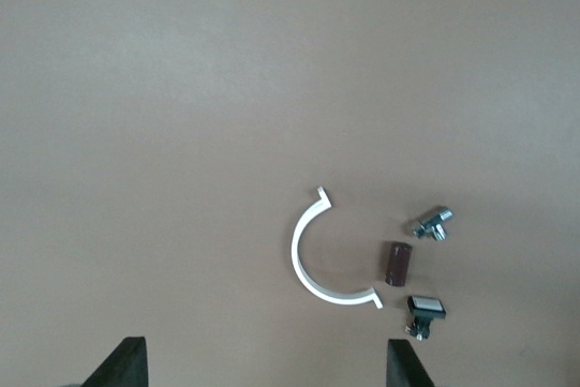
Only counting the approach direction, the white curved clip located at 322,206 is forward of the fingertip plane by 17.0 in.
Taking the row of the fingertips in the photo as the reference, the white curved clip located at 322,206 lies above it.
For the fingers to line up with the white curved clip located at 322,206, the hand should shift 2.0 in right.
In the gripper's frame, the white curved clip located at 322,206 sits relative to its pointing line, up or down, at 1.0 in up.
